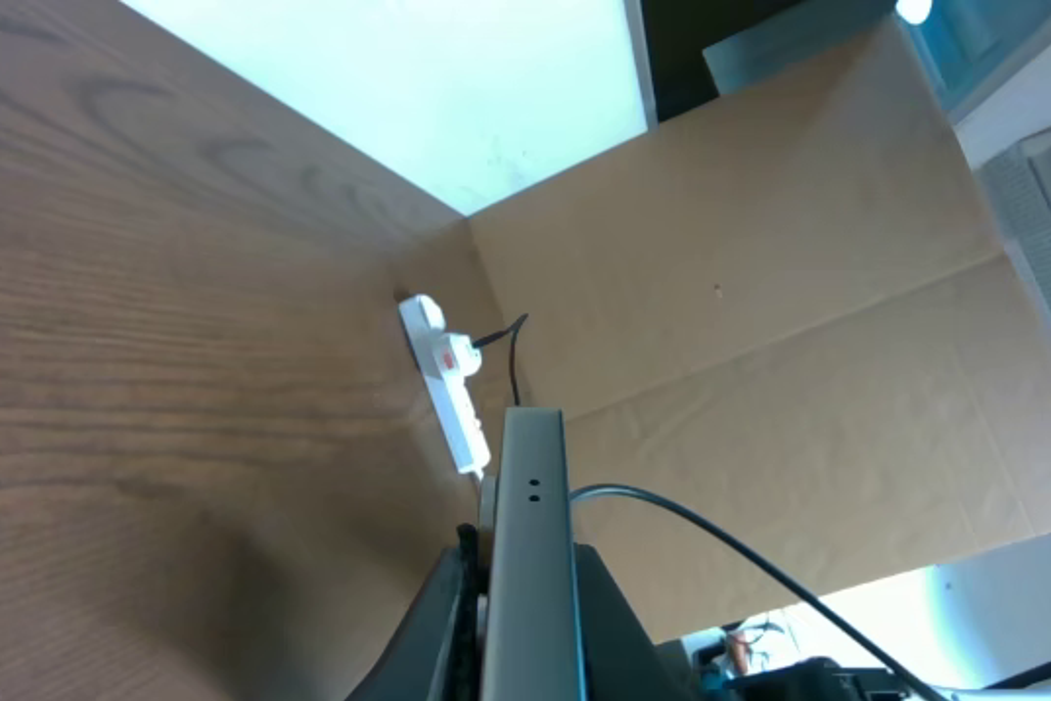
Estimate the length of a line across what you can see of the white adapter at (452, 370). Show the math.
Real size ≈ 20.6 cm
Opposite edges: (425, 296), (487, 461)
Size in pixels = √((487 - 425)² + (461 - 296)²) = 176 px
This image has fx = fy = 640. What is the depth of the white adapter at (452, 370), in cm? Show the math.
Depth = focal length × real size / size in pixels = 640 × 20.6 / 176 = 74.9 cm
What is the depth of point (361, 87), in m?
0.684
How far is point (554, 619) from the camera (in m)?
0.072
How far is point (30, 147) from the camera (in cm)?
34.1
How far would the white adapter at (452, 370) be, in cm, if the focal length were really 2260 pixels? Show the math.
Depth = focal length × real size / size in pixels = 2260 × 20.6 / 176 = 264.5 cm
